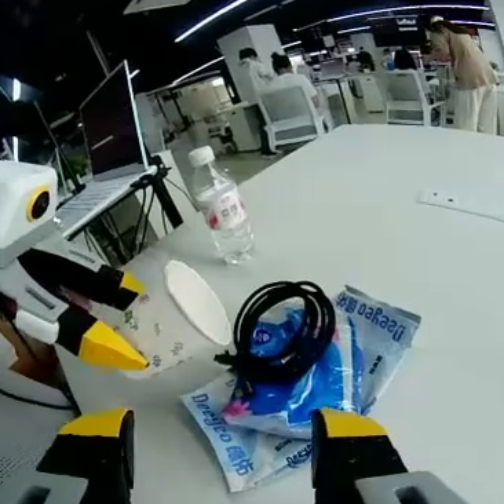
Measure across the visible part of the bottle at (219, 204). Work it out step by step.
Real span ≈ 5.5 cm
Edge pixels: (202, 213), (239, 196)
Span in the image = √((239 - 202)² + (213 - 196)²) = 41 px
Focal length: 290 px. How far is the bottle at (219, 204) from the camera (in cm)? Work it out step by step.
Distance = focal length · real span / span in the image = 290 · 5.5 / 41 = 38.9 cm
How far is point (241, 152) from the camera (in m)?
4.134
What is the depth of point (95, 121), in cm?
62.8
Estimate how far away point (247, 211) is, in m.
0.578
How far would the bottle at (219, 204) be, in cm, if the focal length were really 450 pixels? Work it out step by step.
Distance = focal length · real span / span in the image = 450 · 5.5 / 41 = 60.4 cm
